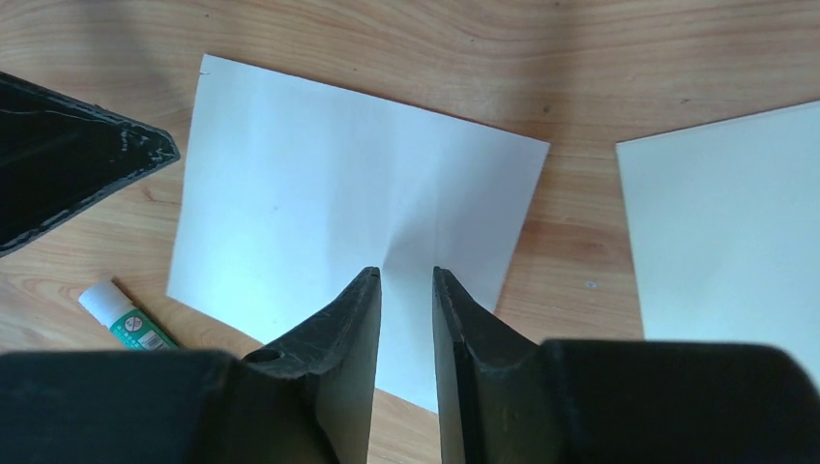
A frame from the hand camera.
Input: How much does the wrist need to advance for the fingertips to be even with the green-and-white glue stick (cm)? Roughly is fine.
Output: To be level with the green-and-white glue stick, the gripper must still advance 4 cm.
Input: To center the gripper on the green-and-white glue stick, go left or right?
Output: The side of the gripper that the green-and-white glue stick is on is the left.
